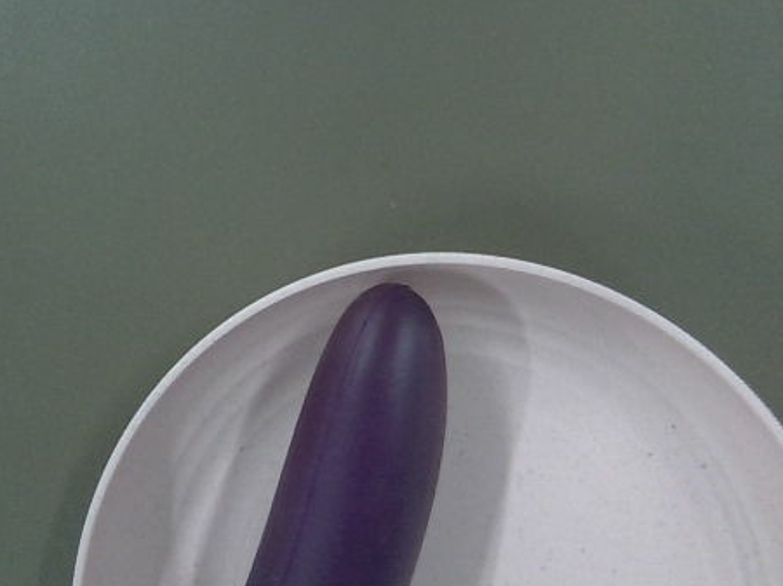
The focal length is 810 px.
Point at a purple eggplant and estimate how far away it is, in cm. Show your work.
Pixel: (338, 553)
Endpoints: (286, 458), (430, 505)
Size in pixels = √((430 - 286)² + (505 - 458)²) = 151 px
True size ≈ 3.8 cm
Distance = focal length · true size / size in pixels = 810 · 3.8 / 151 = 20.4 cm
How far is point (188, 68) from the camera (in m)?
0.258
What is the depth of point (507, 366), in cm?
22.5
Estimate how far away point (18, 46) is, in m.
0.268
